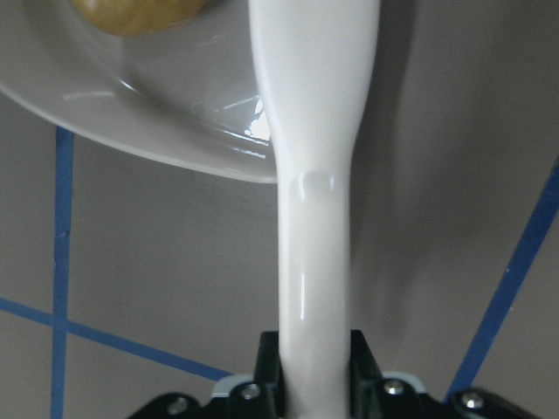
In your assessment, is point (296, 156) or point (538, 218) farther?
point (538, 218)

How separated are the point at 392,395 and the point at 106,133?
14.5 centimetres

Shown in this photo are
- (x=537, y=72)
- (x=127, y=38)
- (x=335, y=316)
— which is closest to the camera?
(x=335, y=316)

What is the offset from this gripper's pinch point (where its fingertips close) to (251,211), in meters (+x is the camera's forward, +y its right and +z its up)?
(0.051, -0.028, 0.057)

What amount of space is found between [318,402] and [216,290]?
0.116m

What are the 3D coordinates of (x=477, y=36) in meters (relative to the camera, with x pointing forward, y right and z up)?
(0.165, 0.079, 0.070)

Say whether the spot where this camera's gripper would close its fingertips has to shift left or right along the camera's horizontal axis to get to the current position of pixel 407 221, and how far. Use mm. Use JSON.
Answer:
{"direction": "right", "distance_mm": 49}

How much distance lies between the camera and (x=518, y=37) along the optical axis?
162mm

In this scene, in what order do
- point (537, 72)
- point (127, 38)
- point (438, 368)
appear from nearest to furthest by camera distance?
point (537, 72) < point (127, 38) < point (438, 368)

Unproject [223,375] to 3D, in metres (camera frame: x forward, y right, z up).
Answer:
(0.247, -0.038, -0.104)

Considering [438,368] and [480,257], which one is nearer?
[480,257]

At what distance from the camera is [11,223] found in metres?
0.243

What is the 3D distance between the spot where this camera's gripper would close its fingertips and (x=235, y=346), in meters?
0.093

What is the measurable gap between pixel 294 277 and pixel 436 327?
4.69 inches

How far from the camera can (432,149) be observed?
0.602 feet

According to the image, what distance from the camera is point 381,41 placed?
0.567ft

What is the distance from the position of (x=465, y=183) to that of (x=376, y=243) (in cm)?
5.0

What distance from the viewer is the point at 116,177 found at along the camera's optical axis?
0.219 m

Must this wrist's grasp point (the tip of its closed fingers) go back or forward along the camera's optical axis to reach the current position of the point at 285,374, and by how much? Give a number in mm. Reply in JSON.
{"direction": "back", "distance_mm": 30}

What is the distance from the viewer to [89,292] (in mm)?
248

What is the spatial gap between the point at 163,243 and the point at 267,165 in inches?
3.18

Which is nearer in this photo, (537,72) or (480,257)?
(537,72)

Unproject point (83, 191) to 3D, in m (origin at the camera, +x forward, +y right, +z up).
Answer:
(0.226, -0.113, 0.009)

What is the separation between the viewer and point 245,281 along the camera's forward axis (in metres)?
0.225

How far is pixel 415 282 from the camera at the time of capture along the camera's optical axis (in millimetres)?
206

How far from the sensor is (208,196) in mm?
213
